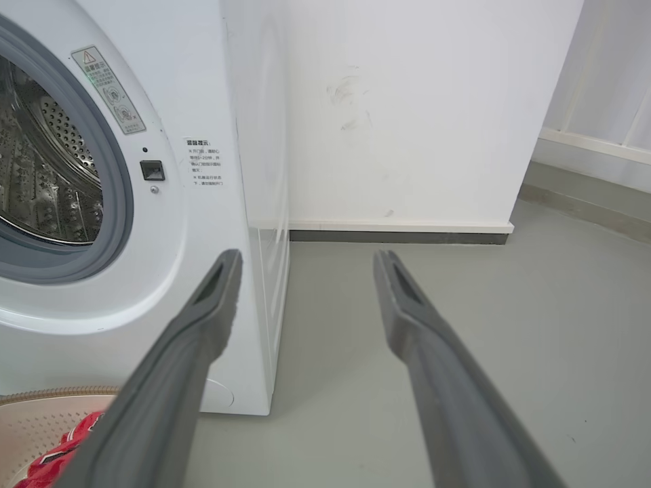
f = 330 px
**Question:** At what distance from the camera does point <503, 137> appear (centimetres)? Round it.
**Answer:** About 92 cm.

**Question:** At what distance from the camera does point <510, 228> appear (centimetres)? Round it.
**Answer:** About 107 cm.

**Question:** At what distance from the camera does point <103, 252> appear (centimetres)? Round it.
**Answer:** About 40 cm.

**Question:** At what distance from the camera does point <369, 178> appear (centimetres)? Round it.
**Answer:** About 97 cm.

